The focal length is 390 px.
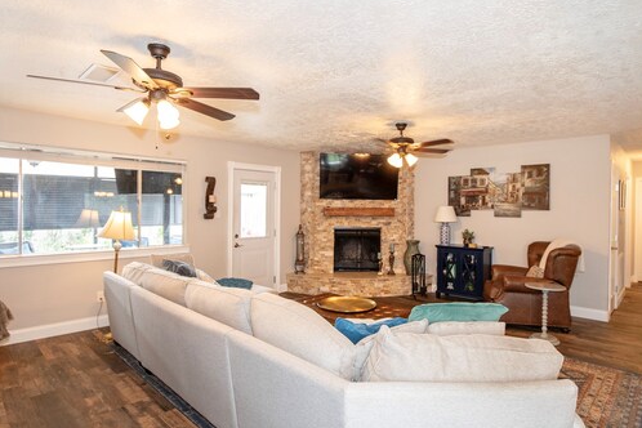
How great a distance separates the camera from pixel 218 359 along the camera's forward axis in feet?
7.26

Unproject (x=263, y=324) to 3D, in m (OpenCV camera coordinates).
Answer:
(-0.30, 0.58, 2.07)

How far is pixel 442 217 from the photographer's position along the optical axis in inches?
235

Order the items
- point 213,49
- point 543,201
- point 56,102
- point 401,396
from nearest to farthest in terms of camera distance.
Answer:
point 401,396 < point 213,49 < point 56,102 < point 543,201

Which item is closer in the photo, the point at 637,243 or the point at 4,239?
the point at 4,239

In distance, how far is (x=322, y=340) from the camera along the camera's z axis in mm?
1780

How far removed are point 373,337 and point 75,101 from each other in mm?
3532

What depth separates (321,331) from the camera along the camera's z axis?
182 centimetres

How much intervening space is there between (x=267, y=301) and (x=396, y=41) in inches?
65.6

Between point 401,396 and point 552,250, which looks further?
point 552,250

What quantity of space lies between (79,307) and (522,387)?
4600 mm

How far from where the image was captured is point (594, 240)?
4.96 meters

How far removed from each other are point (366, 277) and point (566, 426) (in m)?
4.67

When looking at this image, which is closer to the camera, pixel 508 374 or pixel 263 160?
pixel 508 374

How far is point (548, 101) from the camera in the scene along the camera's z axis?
341 centimetres

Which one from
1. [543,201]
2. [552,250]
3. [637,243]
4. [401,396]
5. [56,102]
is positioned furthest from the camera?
[637,243]

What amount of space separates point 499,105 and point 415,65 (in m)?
1.38

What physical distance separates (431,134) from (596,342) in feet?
9.63

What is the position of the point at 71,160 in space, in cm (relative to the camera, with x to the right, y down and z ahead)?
(-278, -60, 440)

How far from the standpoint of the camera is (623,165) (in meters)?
6.03

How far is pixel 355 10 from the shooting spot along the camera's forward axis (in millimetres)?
1928

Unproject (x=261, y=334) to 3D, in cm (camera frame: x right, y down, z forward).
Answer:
(-32, 64, 207)

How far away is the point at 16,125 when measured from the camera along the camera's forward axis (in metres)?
3.97
